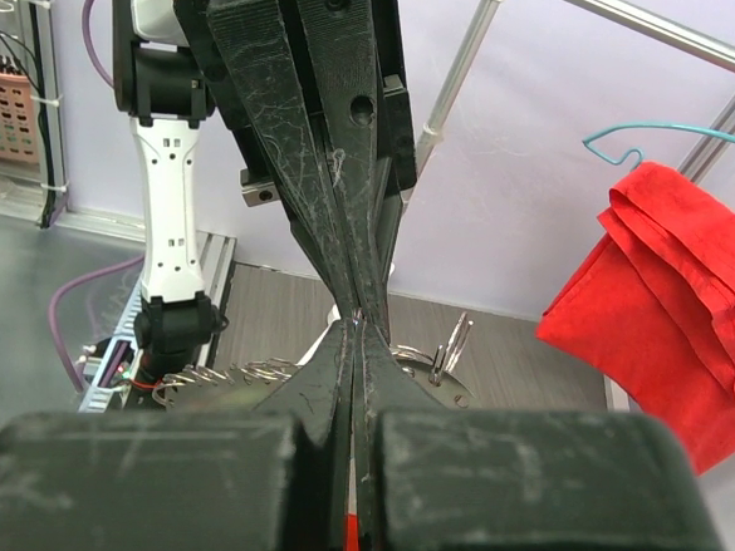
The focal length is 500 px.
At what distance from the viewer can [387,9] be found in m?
0.18

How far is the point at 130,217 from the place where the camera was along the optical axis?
2.734 ft

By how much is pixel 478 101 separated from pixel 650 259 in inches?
13.29

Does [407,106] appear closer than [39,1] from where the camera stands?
Yes

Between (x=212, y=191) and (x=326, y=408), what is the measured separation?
2.670ft

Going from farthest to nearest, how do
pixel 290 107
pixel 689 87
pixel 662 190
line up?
pixel 689 87
pixel 662 190
pixel 290 107

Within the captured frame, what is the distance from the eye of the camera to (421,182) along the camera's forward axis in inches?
33.03

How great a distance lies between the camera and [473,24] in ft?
1.69

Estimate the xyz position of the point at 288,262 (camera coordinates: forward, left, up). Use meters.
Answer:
(0.922, 0.148, 0.024)

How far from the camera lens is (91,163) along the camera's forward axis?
772mm

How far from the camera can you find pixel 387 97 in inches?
7.34

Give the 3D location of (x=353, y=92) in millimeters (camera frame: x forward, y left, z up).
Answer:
(158, 4, 59)

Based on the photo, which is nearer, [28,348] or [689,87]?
[28,348]

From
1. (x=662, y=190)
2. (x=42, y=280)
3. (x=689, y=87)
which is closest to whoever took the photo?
(x=662, y=190)

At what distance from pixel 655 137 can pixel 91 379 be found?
2.997 ft

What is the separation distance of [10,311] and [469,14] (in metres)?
0.74

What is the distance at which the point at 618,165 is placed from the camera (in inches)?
32.72

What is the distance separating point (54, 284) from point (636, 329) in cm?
82.1

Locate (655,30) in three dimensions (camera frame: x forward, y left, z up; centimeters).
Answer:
(47.6, -27.9, 23.8)

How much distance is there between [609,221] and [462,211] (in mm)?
277

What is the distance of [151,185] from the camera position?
0.50 meters

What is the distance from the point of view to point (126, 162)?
2.540 feet

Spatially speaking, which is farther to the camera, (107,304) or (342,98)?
(107,304)
